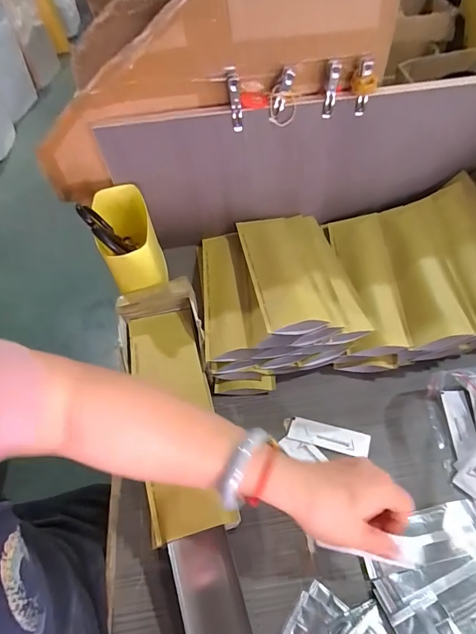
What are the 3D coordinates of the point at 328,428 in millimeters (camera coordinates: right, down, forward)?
(108, 133, 422)

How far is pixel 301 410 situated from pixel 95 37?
2.709ft

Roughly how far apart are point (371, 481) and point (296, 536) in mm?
131

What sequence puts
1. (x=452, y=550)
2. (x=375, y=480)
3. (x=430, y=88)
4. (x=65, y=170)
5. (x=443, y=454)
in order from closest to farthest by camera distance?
(x=375, y=480) → (x=452, y=550) → (x=443, y=454) → (x=430, y=88) → (x=65, y=170)

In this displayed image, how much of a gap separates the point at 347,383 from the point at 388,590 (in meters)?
0.222

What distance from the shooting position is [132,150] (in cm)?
55.0

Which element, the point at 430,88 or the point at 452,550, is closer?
the point at 452,550

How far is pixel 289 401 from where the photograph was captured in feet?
1.488

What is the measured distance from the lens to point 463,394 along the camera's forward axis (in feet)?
1.382

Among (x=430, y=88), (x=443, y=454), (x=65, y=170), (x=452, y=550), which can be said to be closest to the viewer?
(x=452, y=550)

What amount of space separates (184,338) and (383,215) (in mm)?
379

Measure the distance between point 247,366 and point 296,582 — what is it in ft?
0.757

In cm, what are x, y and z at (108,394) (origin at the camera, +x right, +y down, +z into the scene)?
(-9.8, 6.0, 28.6)

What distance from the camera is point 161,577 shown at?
34.6cm

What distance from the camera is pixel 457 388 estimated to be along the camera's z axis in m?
0.424

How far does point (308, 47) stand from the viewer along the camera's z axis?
1.626ft

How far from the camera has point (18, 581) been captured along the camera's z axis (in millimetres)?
209

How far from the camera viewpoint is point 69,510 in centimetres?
43.0

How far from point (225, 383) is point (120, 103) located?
1.251 ft

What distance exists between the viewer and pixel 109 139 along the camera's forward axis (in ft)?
1.756

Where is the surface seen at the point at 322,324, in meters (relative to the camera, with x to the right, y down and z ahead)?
(0.094, 0.010, 0.405)

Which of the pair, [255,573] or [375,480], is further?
[255,573]
